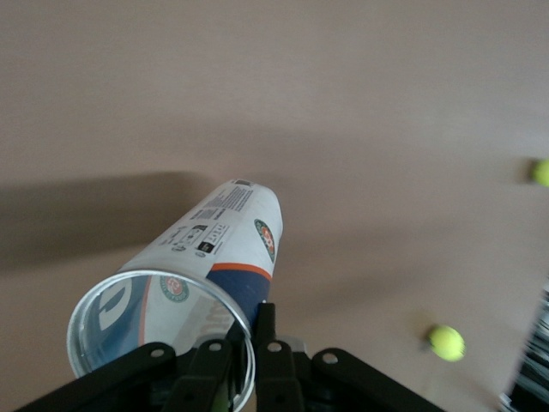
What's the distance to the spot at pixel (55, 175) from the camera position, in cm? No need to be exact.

approximately 29 centimetres

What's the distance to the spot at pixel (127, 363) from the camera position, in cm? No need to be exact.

approximately 11 centimetres

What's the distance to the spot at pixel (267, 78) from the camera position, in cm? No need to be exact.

approximately 37 centimetres

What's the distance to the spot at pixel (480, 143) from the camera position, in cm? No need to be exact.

approximately 63 centimetres

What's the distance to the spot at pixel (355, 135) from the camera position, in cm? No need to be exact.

approximately 46 centimetres

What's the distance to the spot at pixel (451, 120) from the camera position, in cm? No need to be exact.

approximately 56 centimetres

